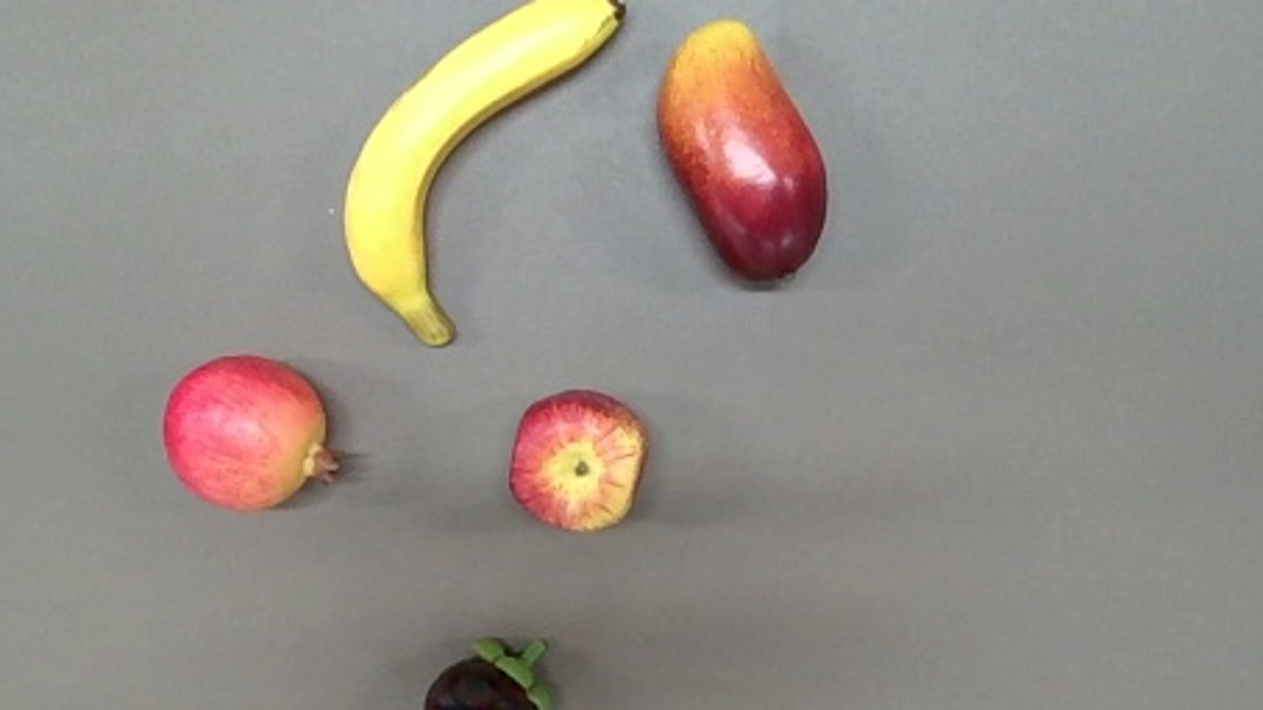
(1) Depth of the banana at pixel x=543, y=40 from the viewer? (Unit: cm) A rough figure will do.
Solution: About 50 cm.
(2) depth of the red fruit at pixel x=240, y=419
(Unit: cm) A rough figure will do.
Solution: Estimated at 51 cm.
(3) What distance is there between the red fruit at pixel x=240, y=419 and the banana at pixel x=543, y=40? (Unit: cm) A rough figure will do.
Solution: The distance is about 23 cm.
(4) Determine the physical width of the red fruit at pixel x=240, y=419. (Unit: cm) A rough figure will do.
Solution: Looks like 7 cm.
